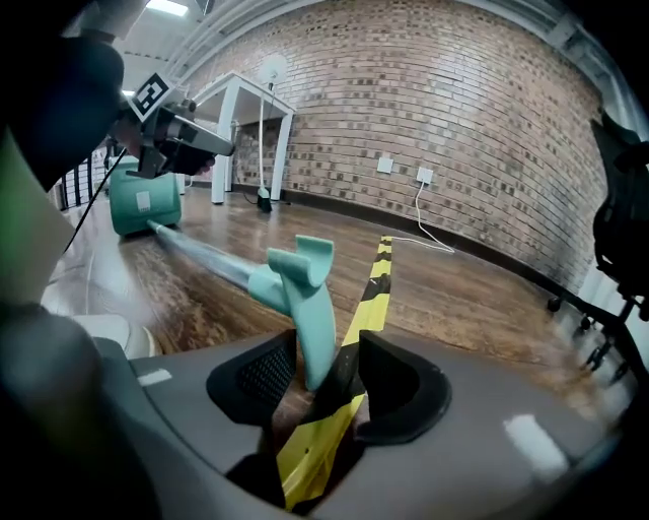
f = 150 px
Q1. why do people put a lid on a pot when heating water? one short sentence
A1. It traps heat and steam, so the water boils faster.

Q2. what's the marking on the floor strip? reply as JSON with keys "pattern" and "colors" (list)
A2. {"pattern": "diagonal stripes", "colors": ["yellow", "black"]}

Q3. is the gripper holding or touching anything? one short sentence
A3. A teal hooked handle end sits at the open jaws, but it's not clear that they have closed on it.

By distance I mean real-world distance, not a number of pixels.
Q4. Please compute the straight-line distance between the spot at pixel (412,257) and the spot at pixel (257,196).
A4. ~124.5 cm

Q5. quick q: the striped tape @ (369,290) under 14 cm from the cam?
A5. no

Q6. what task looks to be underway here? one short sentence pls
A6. The gripper seems to be lining up to grab the teal handle of a long-tubed object, though the end goal isn't clear.

